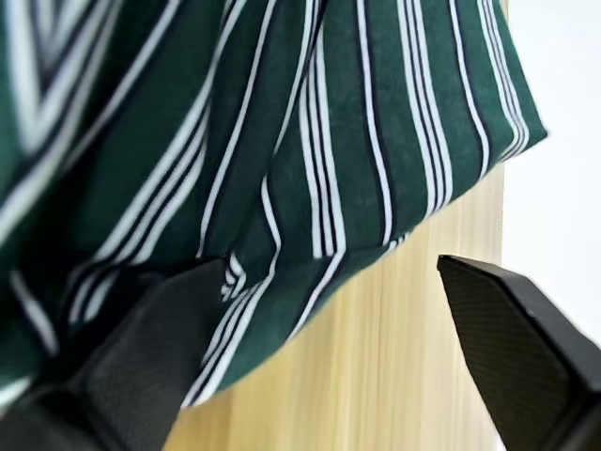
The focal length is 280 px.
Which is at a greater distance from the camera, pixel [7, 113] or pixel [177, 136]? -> pixel [177, 136]
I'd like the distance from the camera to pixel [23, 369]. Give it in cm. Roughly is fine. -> 7 cm
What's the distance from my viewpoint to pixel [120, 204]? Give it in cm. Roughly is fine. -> 8 cm
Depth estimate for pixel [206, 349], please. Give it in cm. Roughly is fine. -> 9 cm
